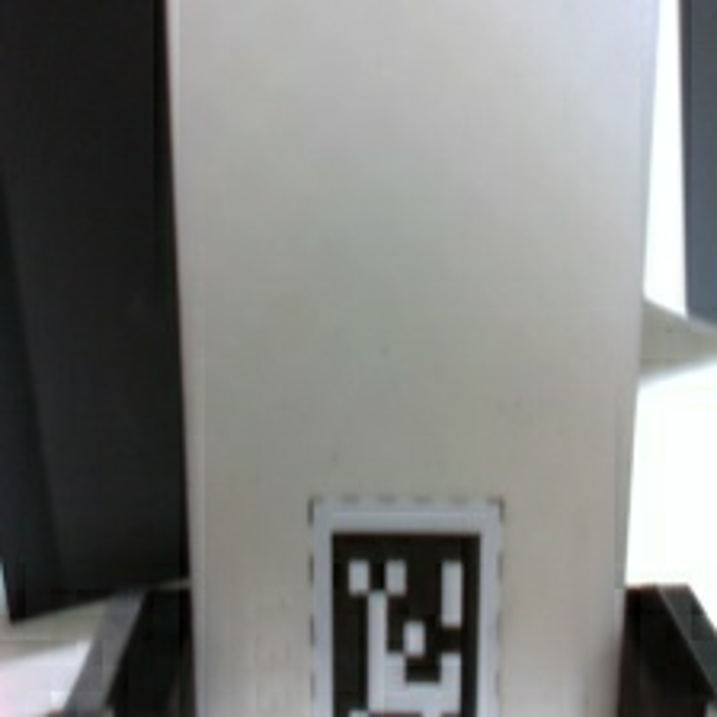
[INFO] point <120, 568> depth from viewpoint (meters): 0.29
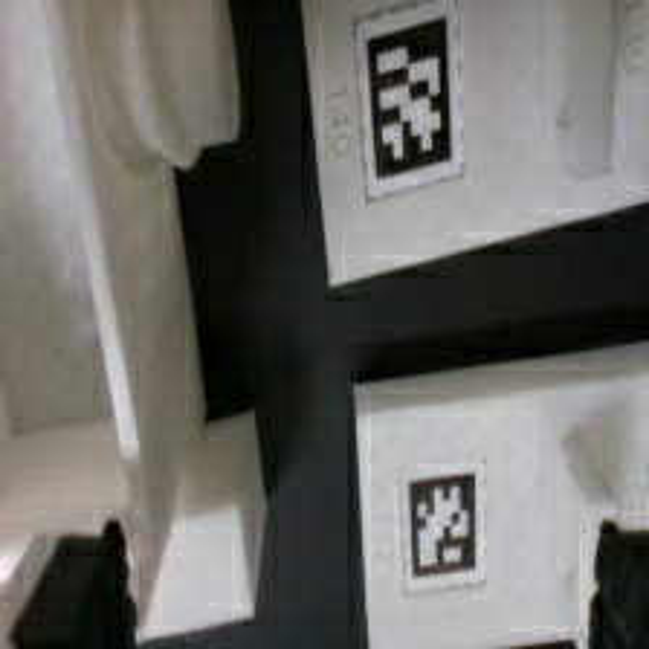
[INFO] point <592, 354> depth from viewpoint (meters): 0.14
